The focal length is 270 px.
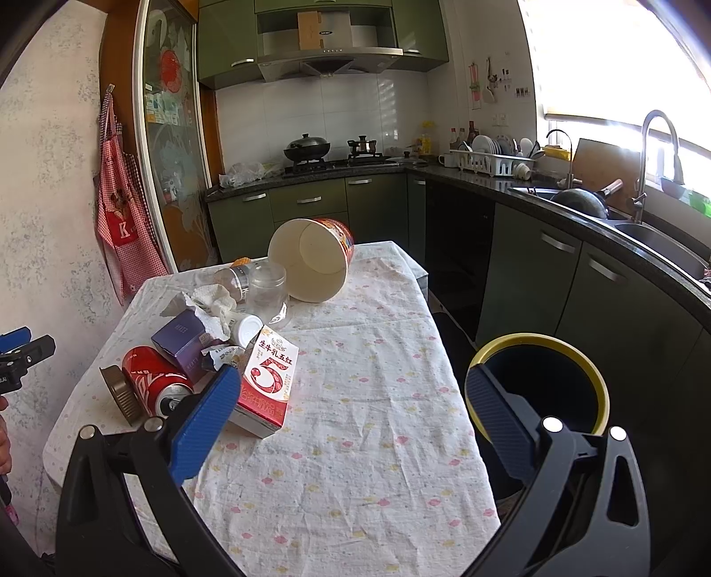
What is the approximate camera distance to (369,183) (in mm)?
1510

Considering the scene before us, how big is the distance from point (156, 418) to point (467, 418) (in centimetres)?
24.1

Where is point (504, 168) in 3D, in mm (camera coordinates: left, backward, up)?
(-697, -1022, 566)

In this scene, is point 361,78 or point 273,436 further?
point 361,78

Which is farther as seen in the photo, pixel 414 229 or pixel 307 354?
pixel 414 229

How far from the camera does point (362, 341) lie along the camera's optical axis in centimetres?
32.7

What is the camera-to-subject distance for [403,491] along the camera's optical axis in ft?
0.55

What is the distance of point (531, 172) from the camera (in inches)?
39.99

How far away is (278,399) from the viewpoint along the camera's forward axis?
8.83 inches

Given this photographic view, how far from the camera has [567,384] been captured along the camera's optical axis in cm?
30.9

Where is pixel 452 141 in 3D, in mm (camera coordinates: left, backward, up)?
(-675, -1564, 1024)

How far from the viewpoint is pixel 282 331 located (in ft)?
1.17

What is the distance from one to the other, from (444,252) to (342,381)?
112.9 cm

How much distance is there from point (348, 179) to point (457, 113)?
90.9 cm

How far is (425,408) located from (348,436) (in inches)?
3.02

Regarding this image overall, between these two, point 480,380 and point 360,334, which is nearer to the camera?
point 480,380

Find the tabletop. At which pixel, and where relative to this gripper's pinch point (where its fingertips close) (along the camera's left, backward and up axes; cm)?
(356,444), offset (-0.2, -8.1, -9.5)

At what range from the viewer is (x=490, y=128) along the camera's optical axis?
4.125 feet
